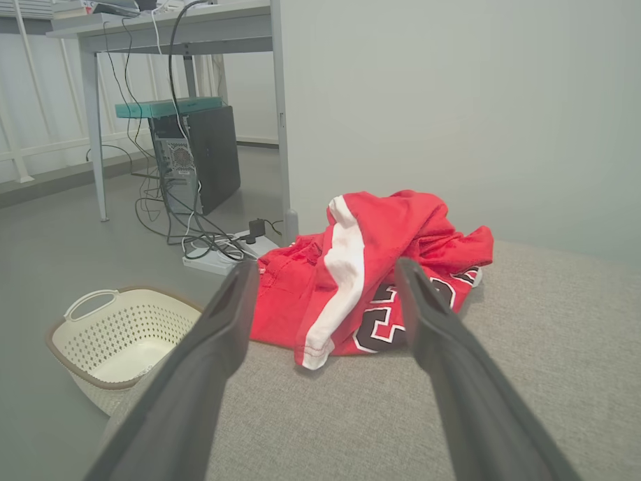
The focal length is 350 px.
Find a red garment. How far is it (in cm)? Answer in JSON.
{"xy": [328, 308], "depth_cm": 28.0}
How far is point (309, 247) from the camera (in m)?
0.41
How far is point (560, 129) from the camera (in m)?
0.62
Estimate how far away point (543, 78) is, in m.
0.61
